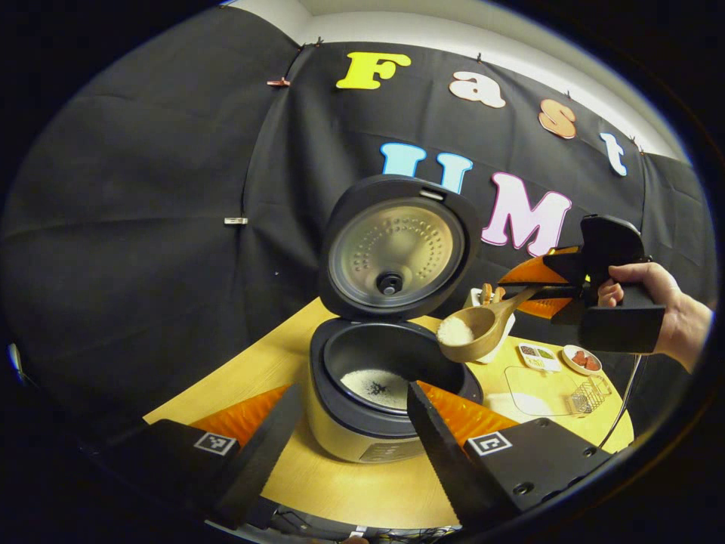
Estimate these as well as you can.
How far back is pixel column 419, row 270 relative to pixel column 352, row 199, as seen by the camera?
About 114 mm
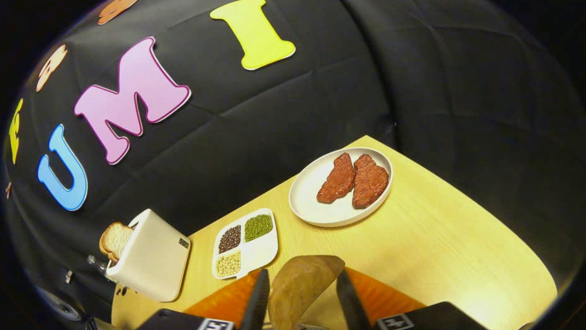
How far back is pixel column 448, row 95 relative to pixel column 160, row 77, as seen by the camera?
About 74 mm
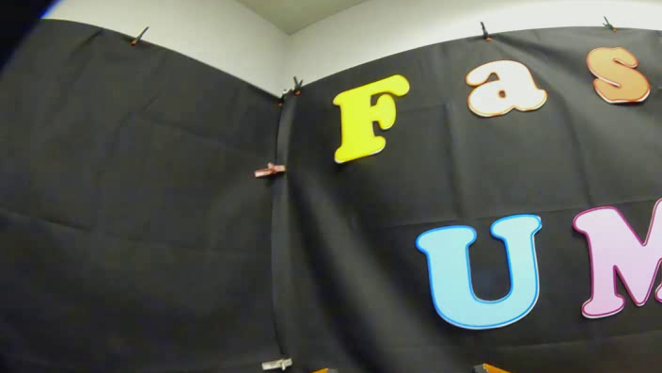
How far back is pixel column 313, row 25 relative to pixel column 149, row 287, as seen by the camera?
About 1044 mm
